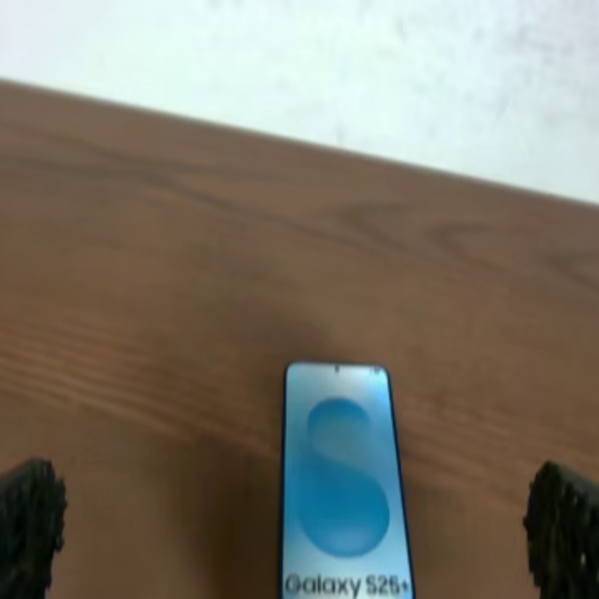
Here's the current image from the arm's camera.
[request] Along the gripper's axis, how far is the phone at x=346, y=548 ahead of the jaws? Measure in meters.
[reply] 0.142m or so.
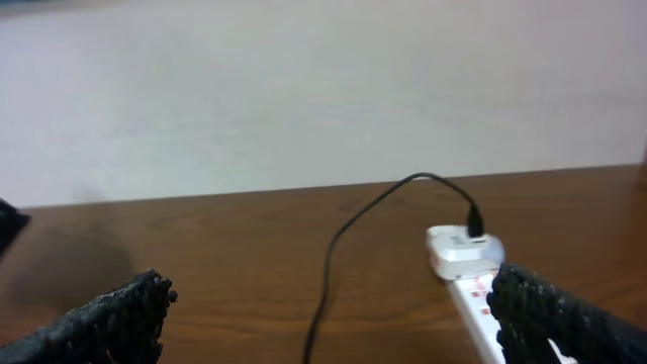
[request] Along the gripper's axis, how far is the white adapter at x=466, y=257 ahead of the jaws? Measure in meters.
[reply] 0.197m or so.
